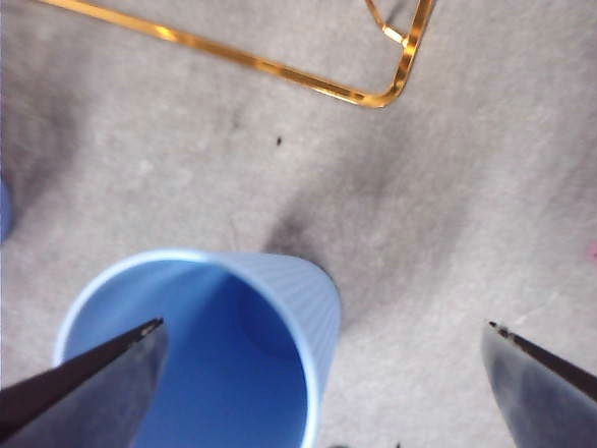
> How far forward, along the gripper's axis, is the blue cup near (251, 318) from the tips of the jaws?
9 centimetres or so.
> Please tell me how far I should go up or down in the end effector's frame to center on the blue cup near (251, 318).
It's 5 centimetres down in the gripper's frame.
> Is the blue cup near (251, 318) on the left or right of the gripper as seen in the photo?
Left, judging by the image.
